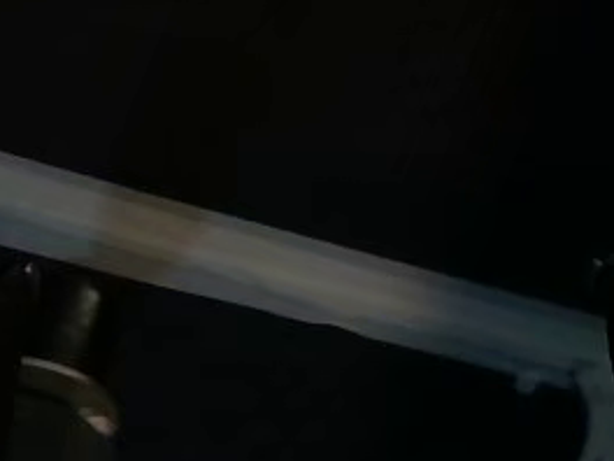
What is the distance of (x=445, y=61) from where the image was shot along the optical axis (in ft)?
2.15

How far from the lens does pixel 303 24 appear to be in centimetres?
63.8

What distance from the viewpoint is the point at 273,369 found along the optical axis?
25.97 inches

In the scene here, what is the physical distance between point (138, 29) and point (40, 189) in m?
0.13

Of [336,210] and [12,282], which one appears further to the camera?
[336,210]

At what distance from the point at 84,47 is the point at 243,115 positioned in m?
0.12

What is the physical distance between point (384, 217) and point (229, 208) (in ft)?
0.36

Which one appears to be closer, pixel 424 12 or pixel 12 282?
pixel 12 282

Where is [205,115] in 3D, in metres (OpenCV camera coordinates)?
(-0.069, -0.079, 0.635)

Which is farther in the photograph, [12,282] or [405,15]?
[405,15]

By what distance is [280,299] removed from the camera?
2.152 feet

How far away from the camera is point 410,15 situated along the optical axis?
648 mm

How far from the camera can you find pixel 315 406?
2.189ft

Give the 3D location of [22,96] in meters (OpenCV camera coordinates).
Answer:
(-0.192, -0.090, 0.617)

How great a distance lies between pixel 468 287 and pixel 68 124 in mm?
300

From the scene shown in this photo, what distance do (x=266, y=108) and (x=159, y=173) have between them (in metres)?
0.09

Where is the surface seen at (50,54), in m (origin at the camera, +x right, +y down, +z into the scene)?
(-0.173, -0.118, 0.617)

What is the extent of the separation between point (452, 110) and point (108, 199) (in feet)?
0.80

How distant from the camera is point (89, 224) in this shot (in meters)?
0.63

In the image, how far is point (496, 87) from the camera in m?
0.66

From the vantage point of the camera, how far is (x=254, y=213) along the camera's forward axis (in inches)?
25.49
